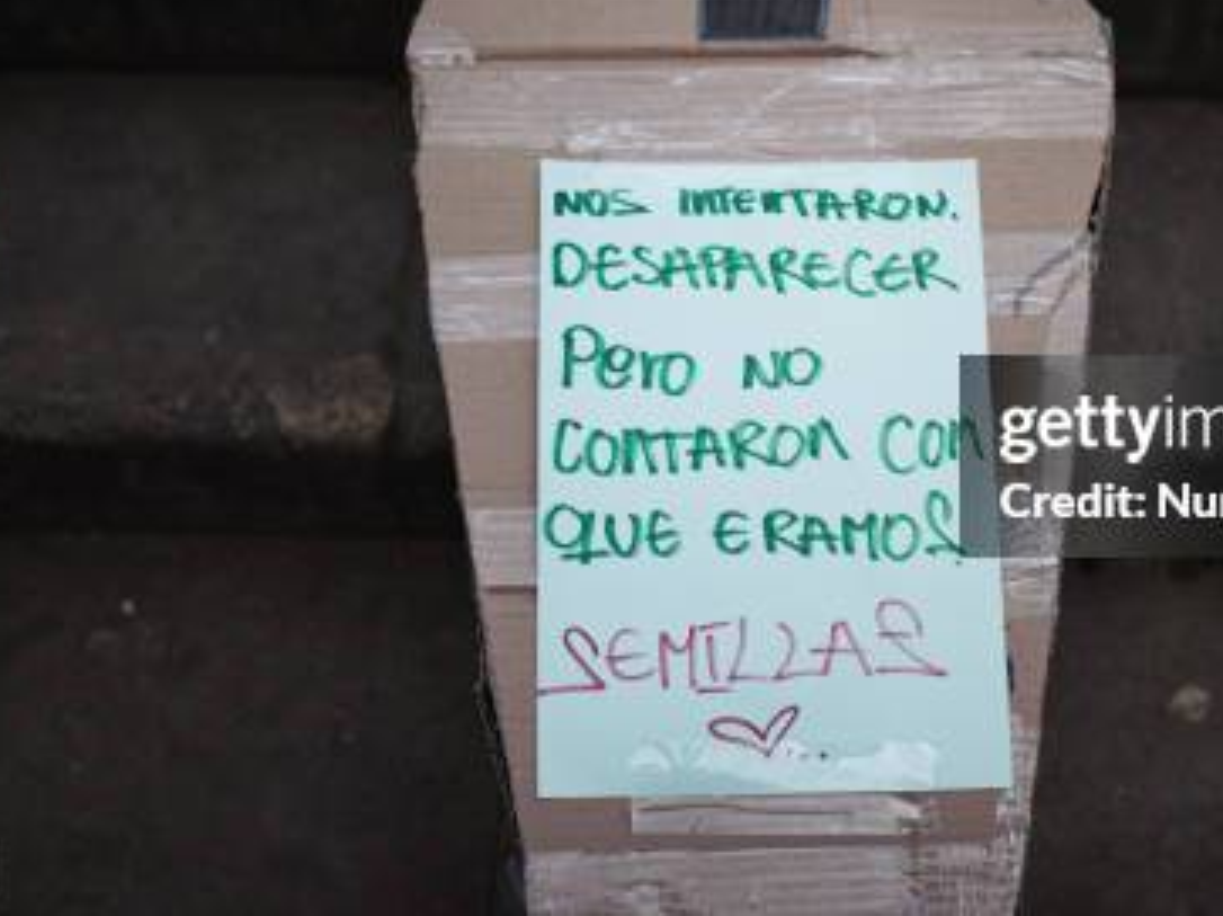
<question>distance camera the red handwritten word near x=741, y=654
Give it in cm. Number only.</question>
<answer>121.1</answer>
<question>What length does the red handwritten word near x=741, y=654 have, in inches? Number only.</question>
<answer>8.8</answer>
